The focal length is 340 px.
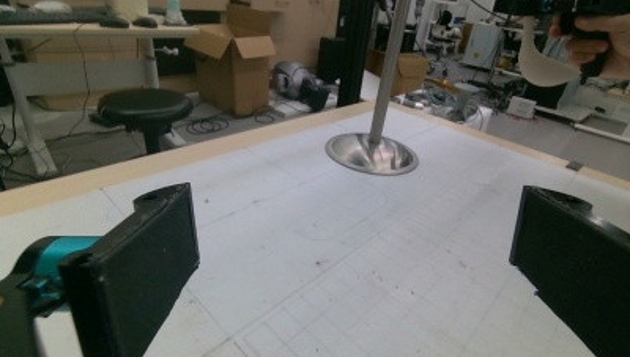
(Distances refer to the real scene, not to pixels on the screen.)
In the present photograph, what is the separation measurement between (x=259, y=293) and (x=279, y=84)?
2593 mm

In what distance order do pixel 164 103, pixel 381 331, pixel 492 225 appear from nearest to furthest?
pixel 381 331 → pixel 492 225 → pixel 164 103

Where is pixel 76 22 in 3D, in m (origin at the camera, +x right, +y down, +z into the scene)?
(-0.927, -0.606, 1.336)

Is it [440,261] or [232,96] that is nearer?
[440,261]

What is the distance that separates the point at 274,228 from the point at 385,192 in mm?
166

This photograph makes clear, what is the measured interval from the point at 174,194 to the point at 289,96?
2.773 metres

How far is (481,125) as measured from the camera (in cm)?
233.2

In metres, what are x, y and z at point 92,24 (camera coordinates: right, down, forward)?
(-0.880, -0.610, 1.357)

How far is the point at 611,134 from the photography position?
9.847ft

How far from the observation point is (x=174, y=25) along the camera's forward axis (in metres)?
1.555

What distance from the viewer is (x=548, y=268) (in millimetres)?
82

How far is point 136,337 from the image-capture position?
0.064 metres

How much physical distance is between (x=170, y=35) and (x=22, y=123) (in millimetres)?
979

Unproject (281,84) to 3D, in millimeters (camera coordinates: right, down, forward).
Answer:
(-267, -750, 2722)

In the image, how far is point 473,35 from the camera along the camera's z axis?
4050 millimetres

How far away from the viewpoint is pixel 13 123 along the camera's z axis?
1.756m

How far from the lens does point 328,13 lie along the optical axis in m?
3.327

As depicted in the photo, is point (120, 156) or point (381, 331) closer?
point (381, 331)

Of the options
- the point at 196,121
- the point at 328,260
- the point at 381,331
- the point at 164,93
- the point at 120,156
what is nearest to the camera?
the point at 381,331

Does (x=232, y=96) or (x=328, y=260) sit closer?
(x=328, y=260)

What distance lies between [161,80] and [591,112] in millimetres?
4013

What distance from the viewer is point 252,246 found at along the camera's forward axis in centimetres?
33.9

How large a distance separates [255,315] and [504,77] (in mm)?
4542
